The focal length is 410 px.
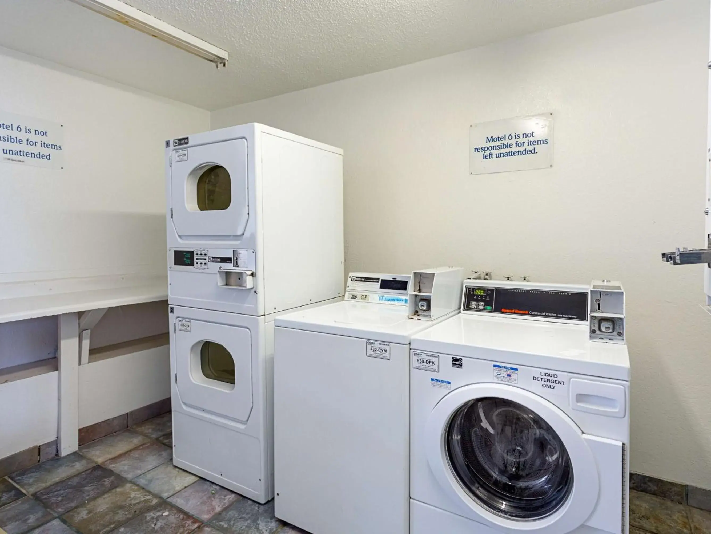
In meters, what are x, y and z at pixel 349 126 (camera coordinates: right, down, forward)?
(-0.04, -1.01, 2.94)

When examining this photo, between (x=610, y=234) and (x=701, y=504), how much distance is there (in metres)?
1.39

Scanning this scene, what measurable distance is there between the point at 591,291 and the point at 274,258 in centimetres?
147

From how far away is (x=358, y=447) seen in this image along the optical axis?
5.56ft

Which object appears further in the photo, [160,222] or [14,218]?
[160,222]

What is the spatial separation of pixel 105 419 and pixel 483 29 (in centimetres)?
341

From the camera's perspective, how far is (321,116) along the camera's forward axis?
307 centimetres

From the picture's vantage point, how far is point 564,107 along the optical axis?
2.18 meters

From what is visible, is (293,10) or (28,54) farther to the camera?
(28,54)

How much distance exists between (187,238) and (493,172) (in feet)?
5.96

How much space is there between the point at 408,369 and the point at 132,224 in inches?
102

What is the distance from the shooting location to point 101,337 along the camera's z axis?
306cm

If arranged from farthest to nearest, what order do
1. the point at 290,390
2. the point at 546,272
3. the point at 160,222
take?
the point at 160,222
the point at 546,272
the point at 290,390

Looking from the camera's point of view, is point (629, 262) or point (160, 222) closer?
point (629, 262)

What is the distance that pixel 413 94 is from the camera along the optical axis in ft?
8.75

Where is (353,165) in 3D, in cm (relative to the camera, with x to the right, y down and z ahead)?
(-1, -74, 295)

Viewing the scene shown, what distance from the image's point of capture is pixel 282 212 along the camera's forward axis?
216cm

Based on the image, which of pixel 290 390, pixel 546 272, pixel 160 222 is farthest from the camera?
pixel 160 222

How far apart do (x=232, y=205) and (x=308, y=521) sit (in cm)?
155

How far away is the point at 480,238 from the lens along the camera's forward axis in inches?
96.8

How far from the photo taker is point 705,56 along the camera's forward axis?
186cm

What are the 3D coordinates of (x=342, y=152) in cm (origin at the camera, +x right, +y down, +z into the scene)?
(-8, -78, 278)

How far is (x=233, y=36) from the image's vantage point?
2.31 meters
